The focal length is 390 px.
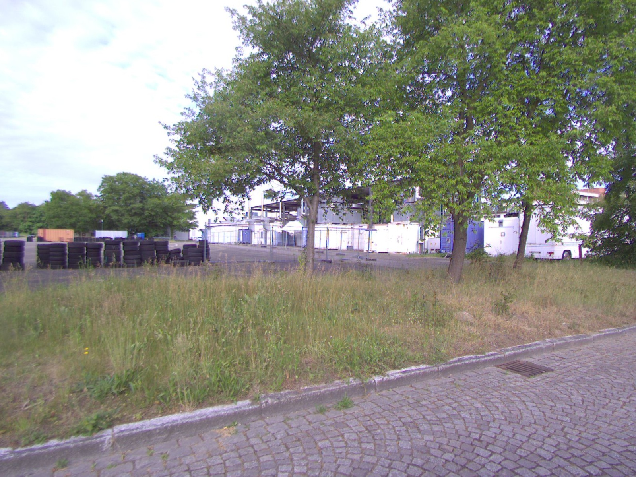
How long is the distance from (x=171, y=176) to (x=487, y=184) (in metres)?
6.68

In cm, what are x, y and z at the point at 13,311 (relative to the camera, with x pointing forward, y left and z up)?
(457, 349, -80)

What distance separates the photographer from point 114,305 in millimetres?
5303

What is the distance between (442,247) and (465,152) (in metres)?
24.9

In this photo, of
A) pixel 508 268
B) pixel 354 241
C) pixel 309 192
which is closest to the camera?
pixel 309 192

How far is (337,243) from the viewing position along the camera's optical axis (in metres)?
45.7

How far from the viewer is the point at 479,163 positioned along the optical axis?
8.11 m

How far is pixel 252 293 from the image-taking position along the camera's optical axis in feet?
20.1

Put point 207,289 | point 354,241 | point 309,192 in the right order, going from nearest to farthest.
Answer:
point 207,289 < point 309,192 < point 354,241

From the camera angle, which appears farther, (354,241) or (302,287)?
(354,241)

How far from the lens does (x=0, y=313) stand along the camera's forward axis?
15.0 feet

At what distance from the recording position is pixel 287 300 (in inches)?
236

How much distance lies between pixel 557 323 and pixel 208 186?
8.18m

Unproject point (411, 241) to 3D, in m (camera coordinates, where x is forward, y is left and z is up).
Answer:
(36.25, -8.74, -0.22)

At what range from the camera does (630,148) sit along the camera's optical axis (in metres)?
13.1

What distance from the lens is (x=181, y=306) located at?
5.37 meters

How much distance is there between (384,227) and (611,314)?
103ft

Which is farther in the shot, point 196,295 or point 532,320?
point 532,320

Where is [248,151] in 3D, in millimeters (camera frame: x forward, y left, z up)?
(8834, 1557, 1877)

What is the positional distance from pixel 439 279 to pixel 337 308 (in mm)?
4601

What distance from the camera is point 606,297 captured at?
332 inches

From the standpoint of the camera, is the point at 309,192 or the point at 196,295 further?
the point at 309,192

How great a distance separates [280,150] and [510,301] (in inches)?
228
